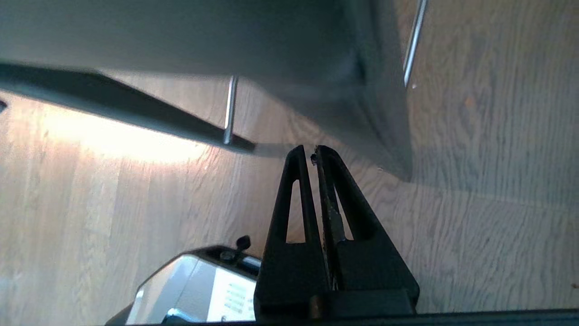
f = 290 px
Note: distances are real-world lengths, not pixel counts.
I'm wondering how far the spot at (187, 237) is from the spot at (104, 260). Roughly 33 cm.
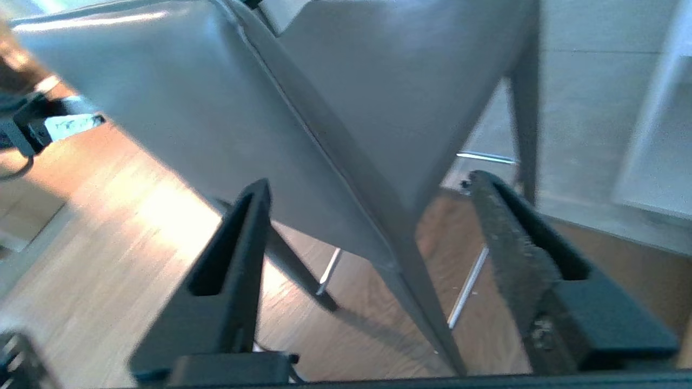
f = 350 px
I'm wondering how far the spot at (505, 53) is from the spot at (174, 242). Roughly 121 cm.
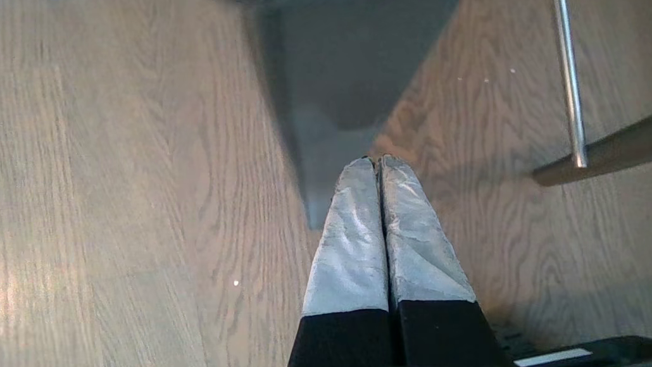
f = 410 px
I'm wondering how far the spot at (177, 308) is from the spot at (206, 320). Roughly 4 cm.
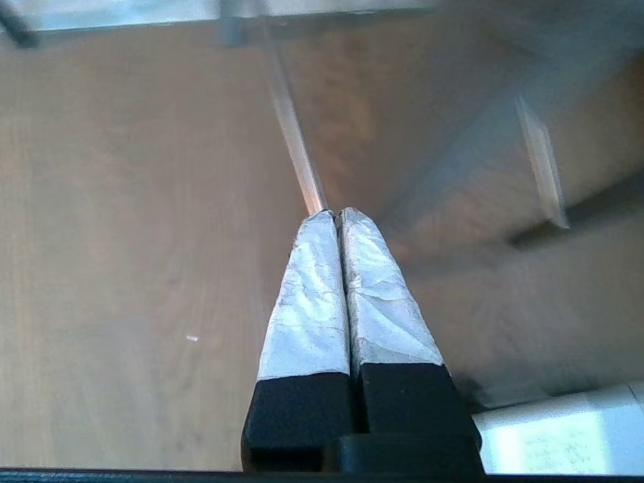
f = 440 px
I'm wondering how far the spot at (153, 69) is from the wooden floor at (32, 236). Roughly 28 cm.
